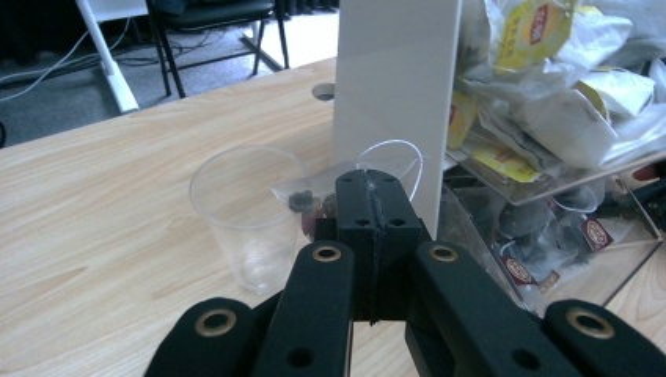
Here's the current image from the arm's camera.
What distance is the wooden table at (95, 204) from the camera at? roughly 30 cm
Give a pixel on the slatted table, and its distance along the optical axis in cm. not in view
What's the range from the camera to the spot at pixel (289, 151)? roughly 37 cm
